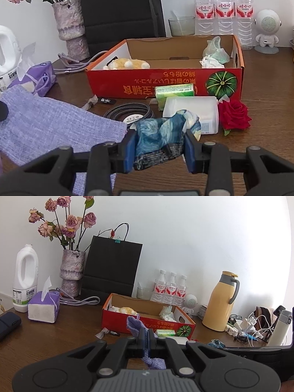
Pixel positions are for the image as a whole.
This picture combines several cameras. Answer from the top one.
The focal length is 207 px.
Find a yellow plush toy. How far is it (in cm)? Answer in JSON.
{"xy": [129, 62], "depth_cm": 43.0}
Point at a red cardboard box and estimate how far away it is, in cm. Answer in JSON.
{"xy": [132, 85], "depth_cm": 42.3}
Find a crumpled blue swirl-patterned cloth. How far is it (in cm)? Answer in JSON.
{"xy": [160, 129], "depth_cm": 13.3}
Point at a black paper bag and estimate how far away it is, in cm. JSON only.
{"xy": [117, 2], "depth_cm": 59.4}
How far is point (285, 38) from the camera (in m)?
0.600
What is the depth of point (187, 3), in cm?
64.5
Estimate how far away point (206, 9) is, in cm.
58.7
